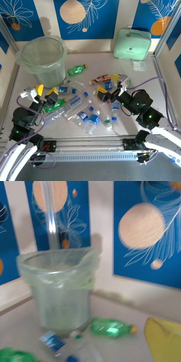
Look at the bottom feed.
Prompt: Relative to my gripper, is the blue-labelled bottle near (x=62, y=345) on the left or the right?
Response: Left.

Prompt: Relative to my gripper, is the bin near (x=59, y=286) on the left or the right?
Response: Left.

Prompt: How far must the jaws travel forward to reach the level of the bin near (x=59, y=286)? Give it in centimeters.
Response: Roughly 30.3 centimeters.

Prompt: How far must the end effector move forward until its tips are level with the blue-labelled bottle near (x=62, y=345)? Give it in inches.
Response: Roughly 9.3 inches.

